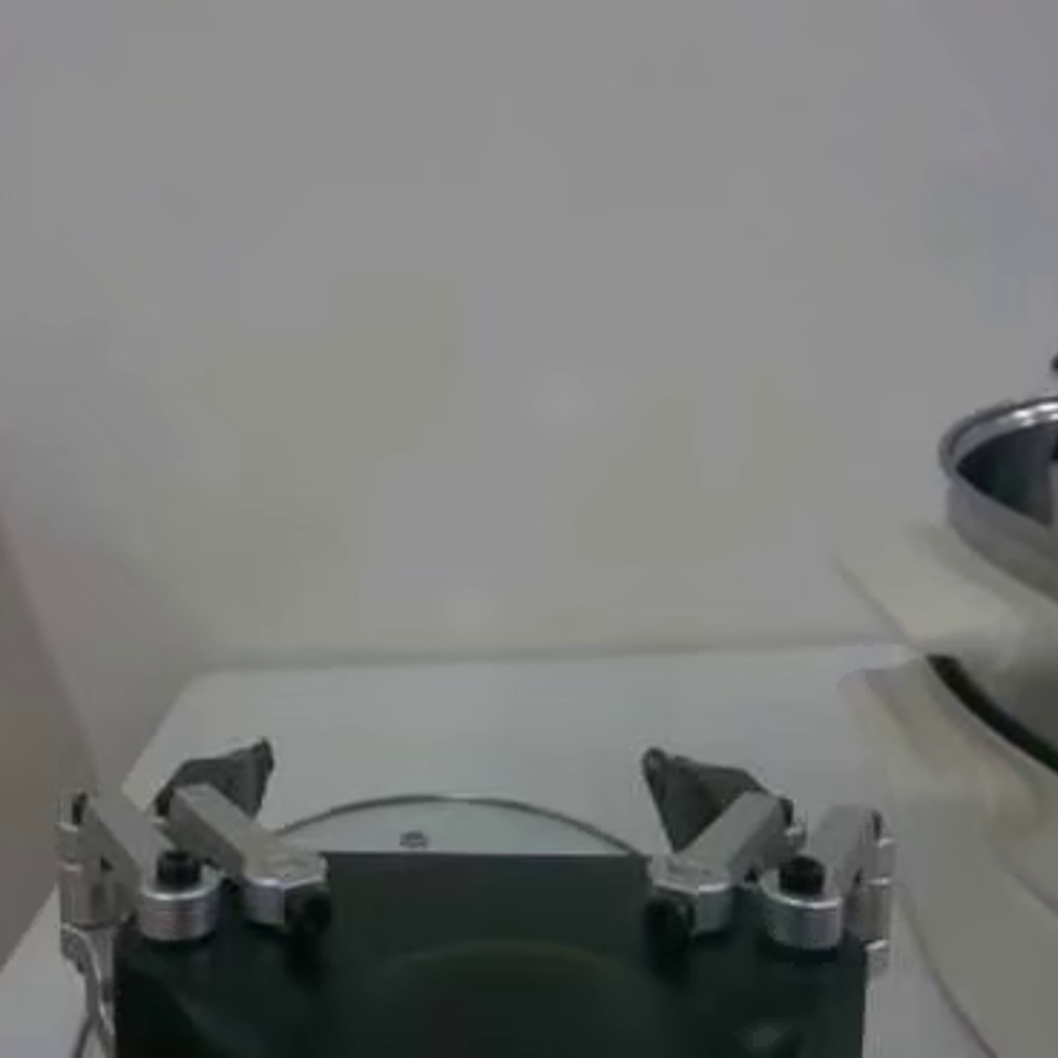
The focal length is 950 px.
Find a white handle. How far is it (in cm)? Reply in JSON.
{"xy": [955, 608], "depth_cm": 28.9}
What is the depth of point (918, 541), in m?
0.334
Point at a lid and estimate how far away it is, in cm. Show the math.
Location: (426, 820)
Edges: (300, 821), (593, 826)
Size in the image = sqrt((593 - 300)**2 + (826 - 821)**2) = 293 px
True size ~ 16.0 cm
Distance from the camera = focal length * true size / size in the image = 950 * 16.0 / 293 = 51.9 cm
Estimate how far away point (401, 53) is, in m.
0.580
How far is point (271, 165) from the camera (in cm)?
61.0
